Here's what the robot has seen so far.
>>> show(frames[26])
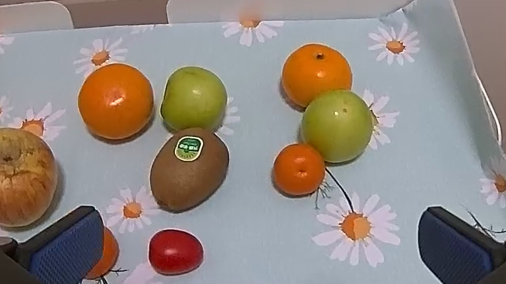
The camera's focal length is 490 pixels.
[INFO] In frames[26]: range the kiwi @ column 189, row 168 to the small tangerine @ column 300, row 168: 7.7cm
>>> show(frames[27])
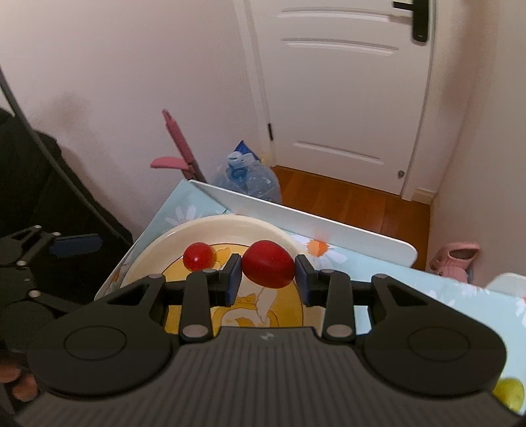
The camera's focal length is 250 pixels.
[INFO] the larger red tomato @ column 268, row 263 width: 3.2cm
